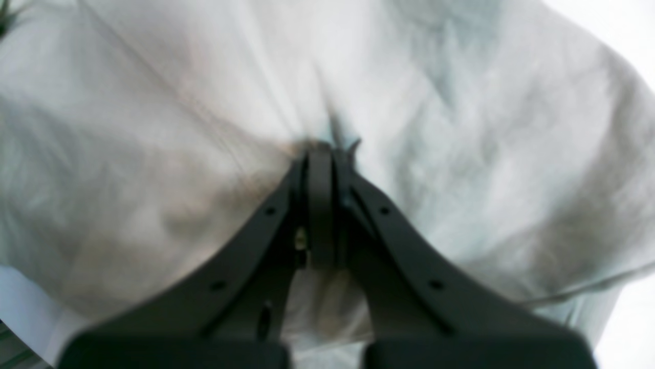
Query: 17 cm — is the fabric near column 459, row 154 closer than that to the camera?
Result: yes
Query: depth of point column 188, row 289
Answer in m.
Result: 0.057 m or so.
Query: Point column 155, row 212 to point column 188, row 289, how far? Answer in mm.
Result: roughly 90 mm
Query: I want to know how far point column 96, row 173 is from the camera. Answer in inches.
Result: Around 5.1 in.
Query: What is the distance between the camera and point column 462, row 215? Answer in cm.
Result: Roughly 11.6 cm.
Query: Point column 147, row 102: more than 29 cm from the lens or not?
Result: no
